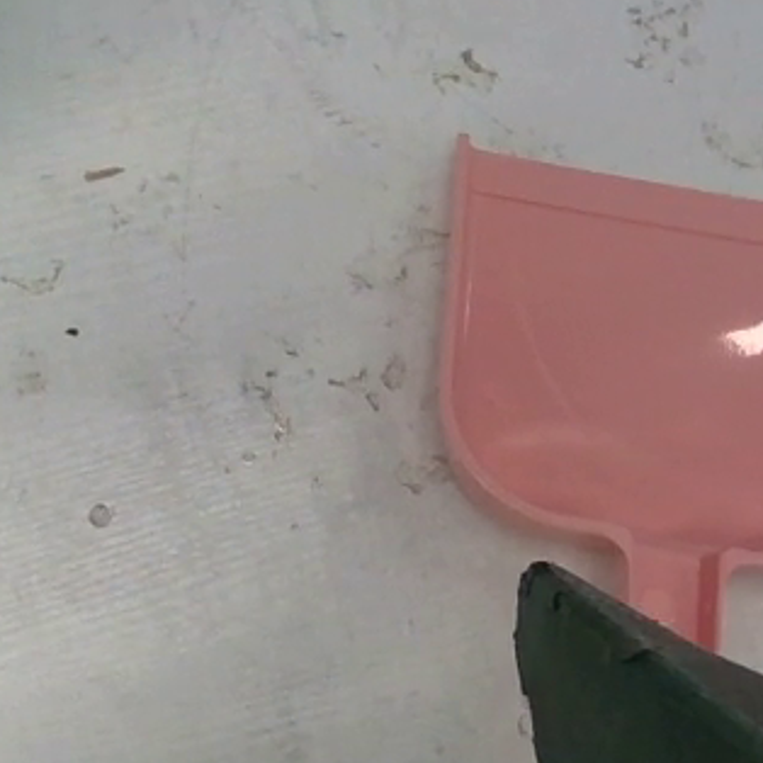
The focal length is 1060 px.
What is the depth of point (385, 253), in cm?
33.4
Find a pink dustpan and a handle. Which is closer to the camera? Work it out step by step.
Pink dustpan: at (679, 360), depth ≈ 32.9 cm
Handle: at (671, 579), depth ≈ 29.9 cm
Compare the depths: 29.9 < 32.9
Closer: handle
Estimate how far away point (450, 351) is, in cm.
32.6
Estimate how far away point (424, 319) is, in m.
0.33
